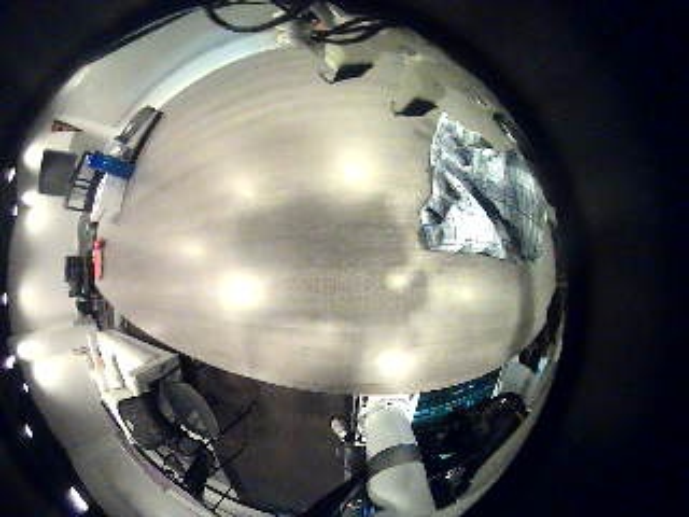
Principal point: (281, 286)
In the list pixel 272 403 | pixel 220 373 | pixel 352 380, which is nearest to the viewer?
pixel 352 380

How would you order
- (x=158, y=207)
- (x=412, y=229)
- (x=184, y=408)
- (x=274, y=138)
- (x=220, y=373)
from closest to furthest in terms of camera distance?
(x=412, y=229) → (x=274, y=138) → (x=158, y=207) → (x=184, y=408) → (x=220, y=373)

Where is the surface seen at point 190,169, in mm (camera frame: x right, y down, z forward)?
(-209, -274, 290)

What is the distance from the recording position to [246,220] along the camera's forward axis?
245mm

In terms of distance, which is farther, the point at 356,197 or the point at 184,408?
the point at 184,408

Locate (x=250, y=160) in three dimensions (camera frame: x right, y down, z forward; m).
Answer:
(-0.053, -0.227, 0.240)

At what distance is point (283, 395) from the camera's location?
104.8 cm

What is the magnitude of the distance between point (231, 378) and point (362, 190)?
142.4 cm

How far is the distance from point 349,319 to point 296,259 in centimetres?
11.1

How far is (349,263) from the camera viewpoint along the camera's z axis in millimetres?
200

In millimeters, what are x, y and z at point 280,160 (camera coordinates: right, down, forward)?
(1, -209, 223)

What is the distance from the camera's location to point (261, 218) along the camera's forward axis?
23.7 cm

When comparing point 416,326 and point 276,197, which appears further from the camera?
point 276,197

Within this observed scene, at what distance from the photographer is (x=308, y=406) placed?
991 millimetres

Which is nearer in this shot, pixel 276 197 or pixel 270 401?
pixel 276 197

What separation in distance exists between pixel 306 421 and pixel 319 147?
1499 mm

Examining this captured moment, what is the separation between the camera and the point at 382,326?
0.189 meters

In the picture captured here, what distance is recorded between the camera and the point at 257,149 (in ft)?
0.774

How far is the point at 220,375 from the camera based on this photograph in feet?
3.976

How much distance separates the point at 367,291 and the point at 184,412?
1.342 metres

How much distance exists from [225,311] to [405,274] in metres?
0.278

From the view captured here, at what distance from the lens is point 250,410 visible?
1.063 m

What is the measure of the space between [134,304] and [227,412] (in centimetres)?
142.5
